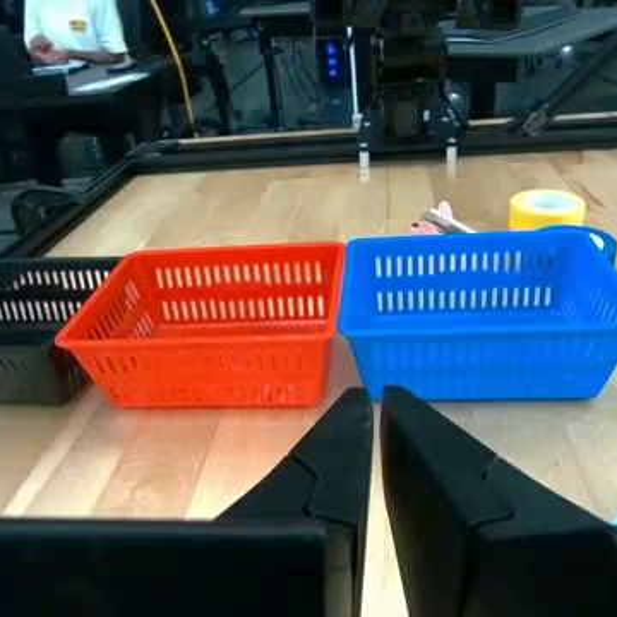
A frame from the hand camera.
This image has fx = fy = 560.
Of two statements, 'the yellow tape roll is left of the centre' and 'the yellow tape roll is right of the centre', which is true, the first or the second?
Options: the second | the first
the second
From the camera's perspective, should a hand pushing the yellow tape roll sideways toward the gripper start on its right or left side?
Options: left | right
right
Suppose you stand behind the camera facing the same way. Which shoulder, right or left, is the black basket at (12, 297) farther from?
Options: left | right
right
